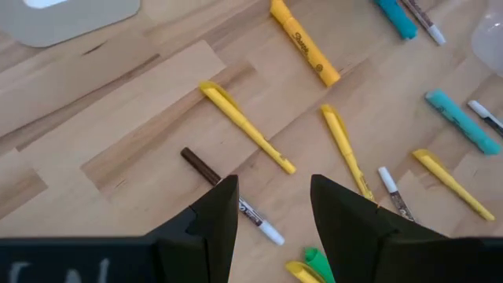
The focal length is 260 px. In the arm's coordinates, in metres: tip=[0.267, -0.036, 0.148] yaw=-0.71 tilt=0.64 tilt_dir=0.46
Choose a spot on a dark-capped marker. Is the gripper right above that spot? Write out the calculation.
Dark-capped marker: at (206, 170)
Going straight down, the gripper lands at: (221, 197)
Error right in the image: about -0.017 m
Error up in the image: about 0.025 m
Image right, in the arm's axes = (cos(yaw), sin(yaw)) = (cos(-0.71), sin(-0.71)) = (0.758, -0.652)
Image up, in the arm's axes = (-sin(yaw), cos(yaw)) = (0.652, 0.758)
Move = error right * image right + error up * image up = -0.017 * (0.758, -0.652) + 0.025 * (0.652, 0.758) = (0.003, 0.030) m
Target = tip + move = (0.267, -0.036) + (0.003, 0.030) = (0.270, -0.006) m
Length of the move = sqrt(0.003^2 + 0.030^2) = 0.030 m
Lined up (within 0.02 m)? 0.030 >= 0.02, so no
